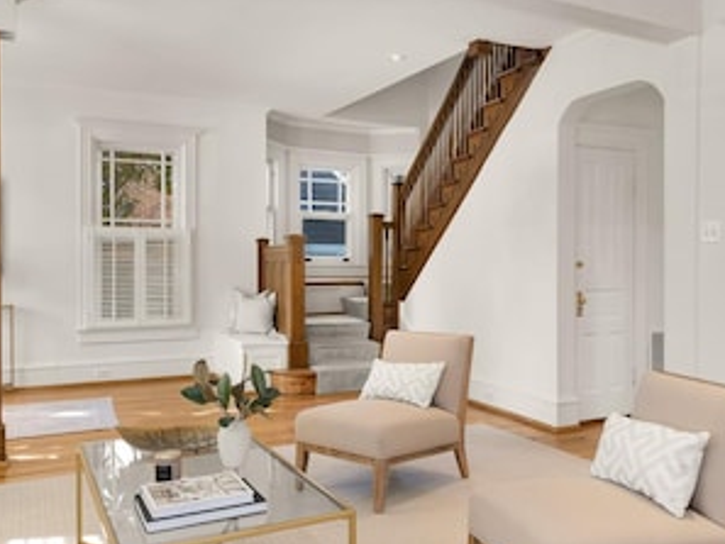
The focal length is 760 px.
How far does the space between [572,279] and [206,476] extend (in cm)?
342

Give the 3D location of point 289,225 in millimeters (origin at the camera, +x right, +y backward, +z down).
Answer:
(-817, -8953, -538)

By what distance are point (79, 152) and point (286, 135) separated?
7.74 feet

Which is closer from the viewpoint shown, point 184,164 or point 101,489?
point 101,489

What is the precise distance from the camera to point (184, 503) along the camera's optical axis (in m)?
2.27

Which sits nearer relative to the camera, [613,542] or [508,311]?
[613,542]

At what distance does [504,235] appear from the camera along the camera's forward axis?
5.87 meters

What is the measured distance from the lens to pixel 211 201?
308 inches

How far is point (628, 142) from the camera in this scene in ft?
18.6

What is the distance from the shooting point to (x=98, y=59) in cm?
630

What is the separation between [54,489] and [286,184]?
5267mm

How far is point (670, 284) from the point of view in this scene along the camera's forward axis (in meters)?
4.32

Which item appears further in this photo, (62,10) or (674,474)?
(62,10)

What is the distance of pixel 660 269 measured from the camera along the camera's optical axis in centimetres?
582

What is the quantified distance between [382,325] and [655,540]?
530 cm

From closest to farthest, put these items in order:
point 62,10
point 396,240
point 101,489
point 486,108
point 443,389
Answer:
point 101,489 < point 443,389 < point 62,10 < point 486,108 < point 396,240

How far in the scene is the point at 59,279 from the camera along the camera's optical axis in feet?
23.9

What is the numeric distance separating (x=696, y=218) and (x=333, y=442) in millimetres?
2363

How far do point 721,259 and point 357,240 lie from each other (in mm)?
5601

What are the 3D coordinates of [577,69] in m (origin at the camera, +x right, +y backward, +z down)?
(1.49, -5.11, -1.39)

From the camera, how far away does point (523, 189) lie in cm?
562

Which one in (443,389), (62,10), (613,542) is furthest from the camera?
(62,10)

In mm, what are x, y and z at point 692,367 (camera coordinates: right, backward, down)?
(1879, -4154, 541)
